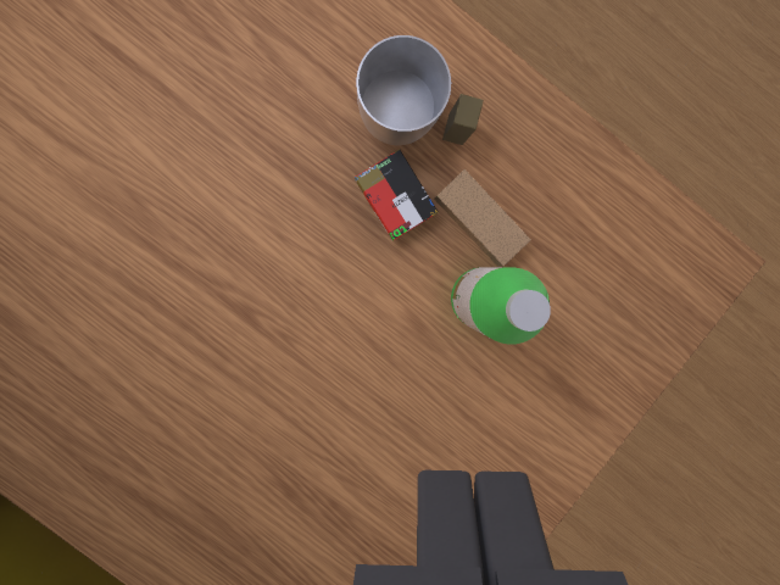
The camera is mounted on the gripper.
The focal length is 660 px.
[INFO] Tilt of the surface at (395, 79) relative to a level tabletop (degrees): 0°
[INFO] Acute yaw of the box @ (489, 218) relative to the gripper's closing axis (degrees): 46°
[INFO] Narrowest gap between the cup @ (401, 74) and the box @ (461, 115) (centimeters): 1.0 cm
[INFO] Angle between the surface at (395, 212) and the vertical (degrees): 90°
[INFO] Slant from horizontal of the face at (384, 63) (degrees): 87°
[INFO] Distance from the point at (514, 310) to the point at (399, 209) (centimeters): 19.6 cm
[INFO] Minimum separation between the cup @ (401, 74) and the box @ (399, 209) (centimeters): 0.6 cm
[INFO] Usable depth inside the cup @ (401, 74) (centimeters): 8.5 cm
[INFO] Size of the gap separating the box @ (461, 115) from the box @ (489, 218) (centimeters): 2.8 cm
